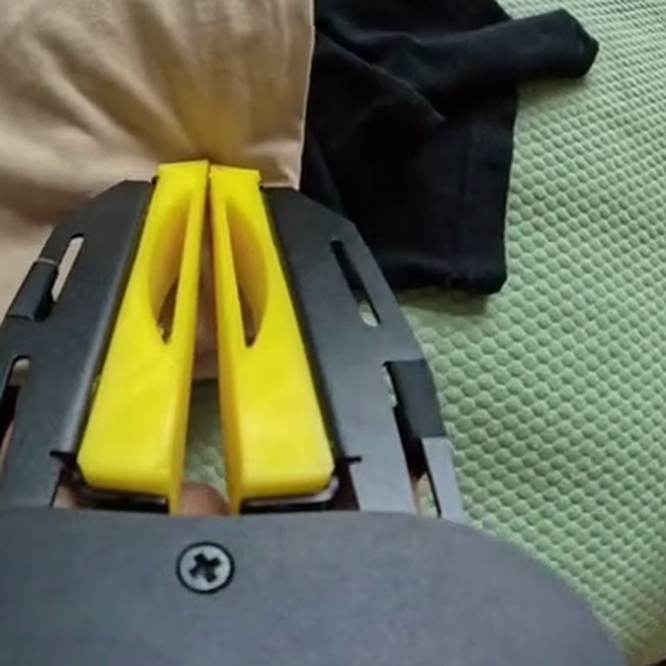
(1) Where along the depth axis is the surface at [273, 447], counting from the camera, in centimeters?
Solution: roughly 7.4 centimeters
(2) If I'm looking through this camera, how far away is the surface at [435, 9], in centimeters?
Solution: roughly 20.1 centimeters
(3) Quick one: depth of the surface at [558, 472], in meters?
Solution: roughly 0.202 meters
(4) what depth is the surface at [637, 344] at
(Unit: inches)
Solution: roughly 8.3 inches
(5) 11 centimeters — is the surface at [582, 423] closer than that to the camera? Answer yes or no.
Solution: no
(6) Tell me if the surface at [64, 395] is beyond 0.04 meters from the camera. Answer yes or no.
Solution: yes
